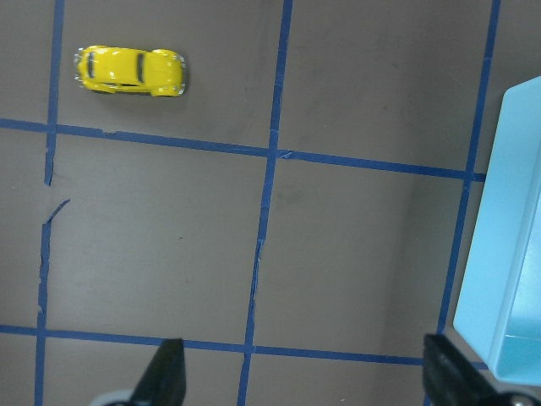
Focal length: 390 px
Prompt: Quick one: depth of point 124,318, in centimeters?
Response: 47

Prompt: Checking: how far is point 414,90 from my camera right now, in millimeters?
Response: 452

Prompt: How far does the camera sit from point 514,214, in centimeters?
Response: 41

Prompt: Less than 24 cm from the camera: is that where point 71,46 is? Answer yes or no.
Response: no

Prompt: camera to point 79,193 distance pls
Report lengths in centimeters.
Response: 45

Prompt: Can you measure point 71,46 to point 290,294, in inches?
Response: 15

